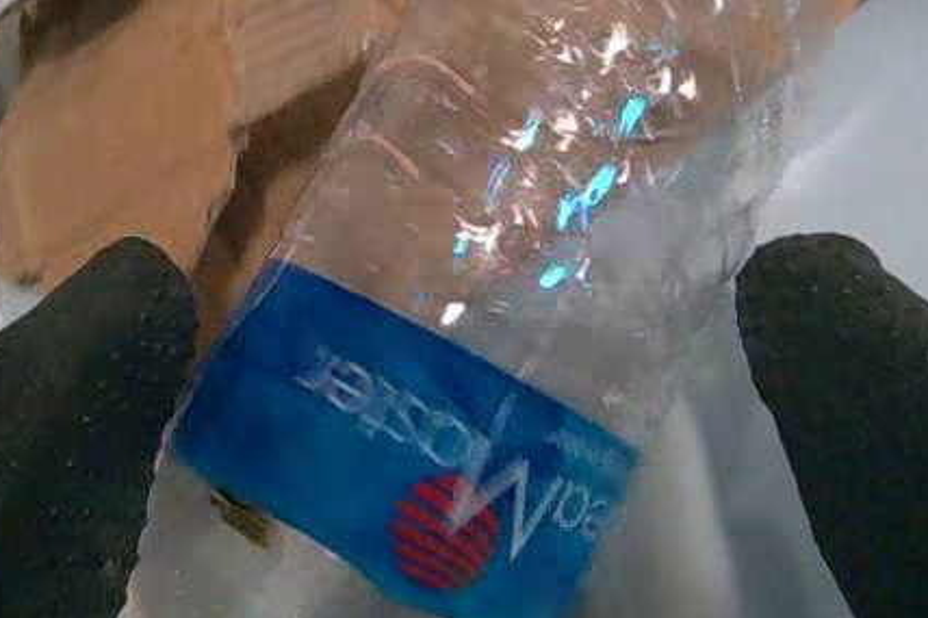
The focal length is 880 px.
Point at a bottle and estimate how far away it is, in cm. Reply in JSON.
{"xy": [419, 417], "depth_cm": 8.7}
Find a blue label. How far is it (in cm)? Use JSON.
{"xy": [467, 493], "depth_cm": 8.8}
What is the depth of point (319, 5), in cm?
14.0
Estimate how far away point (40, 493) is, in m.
0.068
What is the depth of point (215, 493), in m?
0.091
